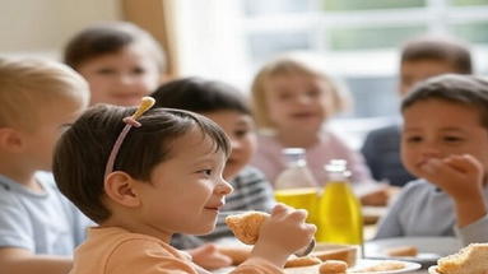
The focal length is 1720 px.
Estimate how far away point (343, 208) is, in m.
2.75
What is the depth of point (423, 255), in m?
2.77
